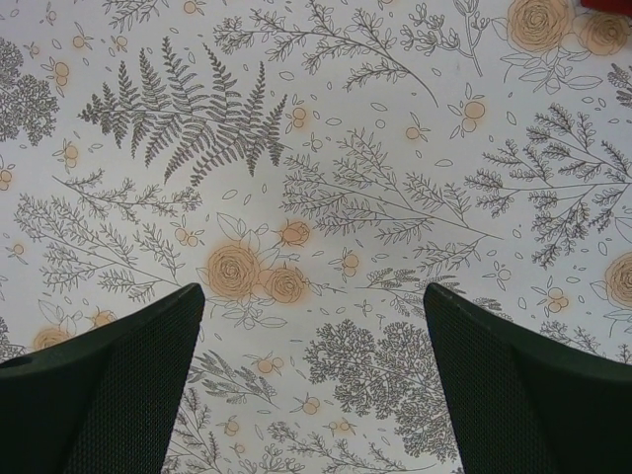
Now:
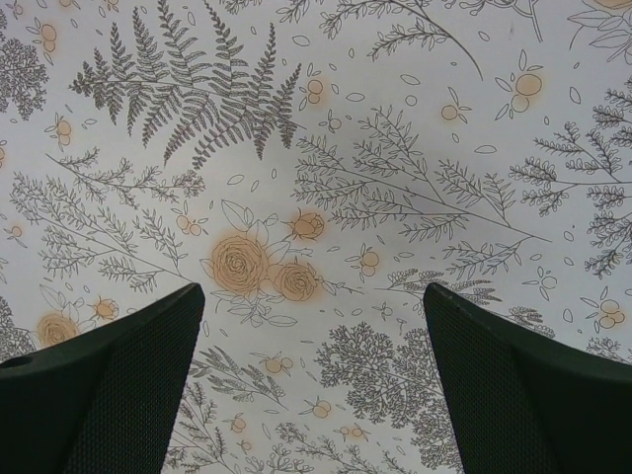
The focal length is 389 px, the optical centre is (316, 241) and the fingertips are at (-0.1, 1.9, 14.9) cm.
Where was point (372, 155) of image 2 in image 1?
[349, 170]
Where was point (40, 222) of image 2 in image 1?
[43, 239]
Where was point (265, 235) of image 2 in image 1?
[256, 243]
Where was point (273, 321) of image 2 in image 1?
[264, 323]
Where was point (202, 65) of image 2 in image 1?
[201, 96]
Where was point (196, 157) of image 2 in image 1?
[193, 175]
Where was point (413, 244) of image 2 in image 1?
[387, 246]
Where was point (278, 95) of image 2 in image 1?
[268, 120]
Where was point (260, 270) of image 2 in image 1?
[252, 275]
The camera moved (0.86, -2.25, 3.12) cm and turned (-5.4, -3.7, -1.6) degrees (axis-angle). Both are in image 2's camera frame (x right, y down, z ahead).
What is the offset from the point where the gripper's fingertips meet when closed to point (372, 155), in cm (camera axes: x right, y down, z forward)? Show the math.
Same point in image 1: (349, 170)
Lens distortion: small
Without the rotation = (349, 170) rotated by (5.4, 3.7, 1.6) degrees = (378, 132)
Shift in y = 132 − 155 = -23 px
Pixels from centre = 132 − 241 = -109 px
Depth = (focal length × move down − pixels from centre × move ahead) / shift = (389 × (-2.25) − (-109) × 3.12) / (-23) = (-875.25 − (-340.08)) / (-23) = -535.17 / (-23) = 23.3 cm
Right of the camera = (x − centre x) × depth / focal length = (372 − 316) × 23.3 / 389 = 3.4 cm
Down from the camera = (y − centre y) × depth / focal length = (155 − 241) × 23.3 / 389 = -5.2 cm
Offset = (right, down, depth) − fingertips = (3.4, -5.2, 23.3) − (-0.1, 1.9, 14.9) = (3.5, -7.1, 8.4) cm
Between the fingers? no
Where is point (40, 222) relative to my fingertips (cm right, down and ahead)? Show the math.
Same point in image 1: (43, 239)
Lens distortion: small
Without the rotation = (43, 239) rotated by (5.4, 3.7, 1.6) degrees = (78, 196)
Shift in x = 78 − 40 = 38 px
Pixels from centre = 78 − 316 = -238 px
Depth = (focal length × move right − pixels from centre × move ahead) / shift = (389 × 0.86 − (-238) × 3.12) / 38 = (334.54 − (-742.56)) / 38 = 1077.1 / 38 = 28.3 cm
Right of the camera ≈ -20.3 cm
Down from the camera ≈ -1.4 cm
Offset = (right, down, depth) − fingertips = (-20.3, -1.4, 28.3) − (-0.1, 1.9, 14.9) = (-20.2, -3.3, 13.4) cm
Between the fingers? no
